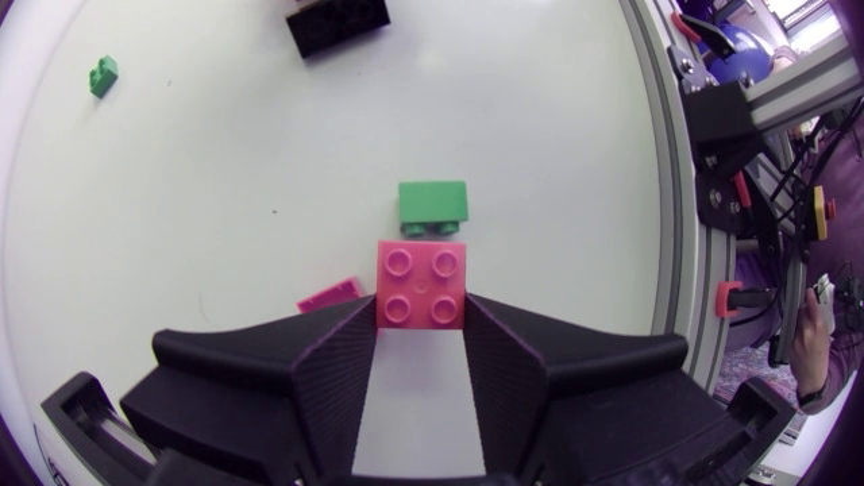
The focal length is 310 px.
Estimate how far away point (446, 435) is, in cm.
15.3
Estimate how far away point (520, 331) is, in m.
0.06
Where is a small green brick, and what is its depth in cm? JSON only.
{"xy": [432, 207], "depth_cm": 13.9}
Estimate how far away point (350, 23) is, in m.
0.16
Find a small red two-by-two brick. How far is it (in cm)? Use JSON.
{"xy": [421, 285], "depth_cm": 10.5}
